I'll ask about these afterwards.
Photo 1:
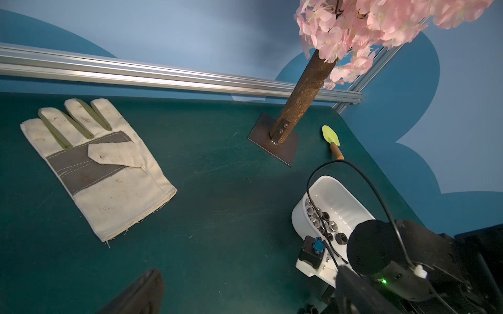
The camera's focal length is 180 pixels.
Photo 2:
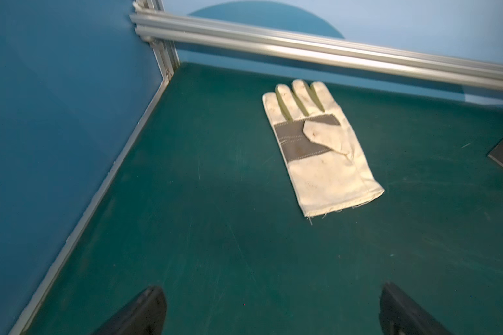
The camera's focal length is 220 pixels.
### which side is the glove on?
right

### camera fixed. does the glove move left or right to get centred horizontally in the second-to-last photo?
right

